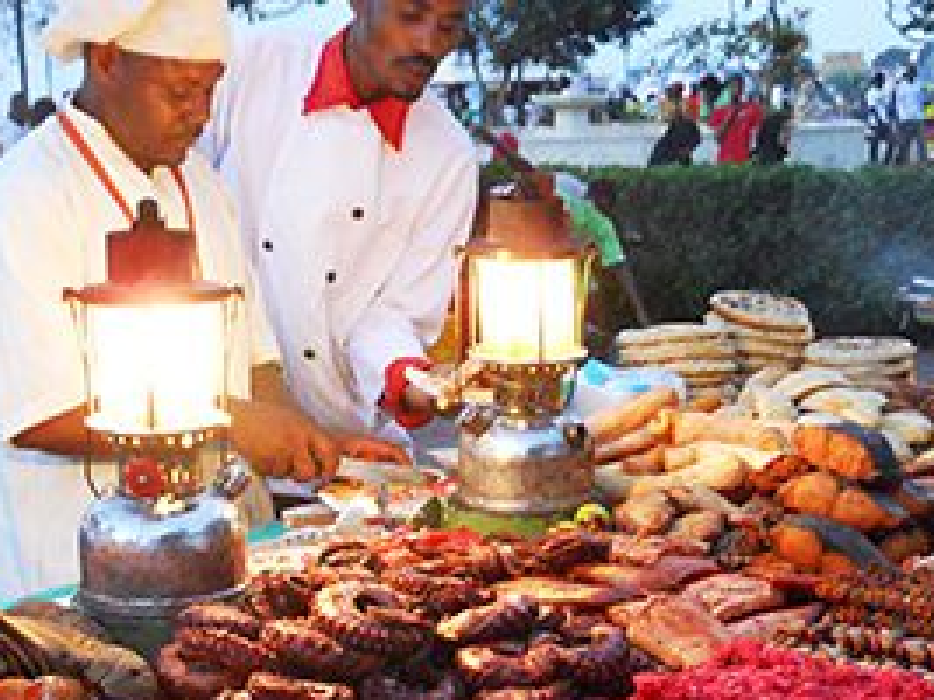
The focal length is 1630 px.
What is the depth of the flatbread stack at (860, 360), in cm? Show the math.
Opposite edges: (803, 363), (916, 363)
True size ≈ 34.2 cm
Size in pixels = 916 - 803 = 113 px
Depth = focal length * true size / size in pixels = 1630 * 34.2 / 113 = 493.3 cm
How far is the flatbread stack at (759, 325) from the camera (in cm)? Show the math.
Opposite edges: (703, 321), (812, 321)
True size ≈ 34.8 cm
Size in pixels = 812 - 703 = 109 px
Depth = focal length * true size / size in pixels = 1630 * 34.8 / 109 = 520.4 cm
